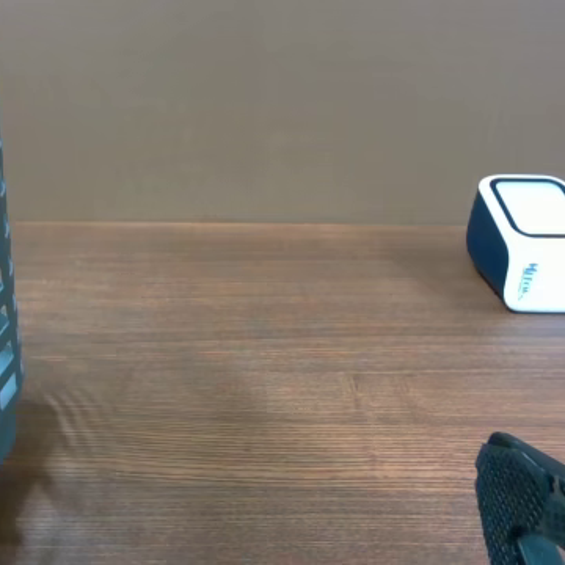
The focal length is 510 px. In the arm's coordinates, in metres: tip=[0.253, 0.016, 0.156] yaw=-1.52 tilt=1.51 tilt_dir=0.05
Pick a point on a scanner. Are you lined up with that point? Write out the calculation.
Scanner: at (543, 244)
Going straight down, the gripper lands: below the picture
Gap right in the picture ≈ 0.272 m
Gap up in the picture ≈ 0.323 m
Picture right, in the arm's axes = (cos(yaw), sin(yaw)) = (cos(-1.52), sin(-1.52)) = (0.051, -0.999)
Picture up, in the arm's axes = (-sin(yaw), cos(yaw)) = (0.999, 0.051)
Move = gap right × picture right + gap up × picture up = 0.272 × (0.051, -0.999) + 0.323 × (0.999, 0.051) = (0.337, -0.255) m
New position = tip + move = (0.253, 0.016) + (0.337, -0.255) = (0.590, -0.239) m
Distance to move = √(0.337² + (-0.255)²) = 0.423 m
Lined up (within 0.02 m)? 0.423 ≥ 0.02, so no
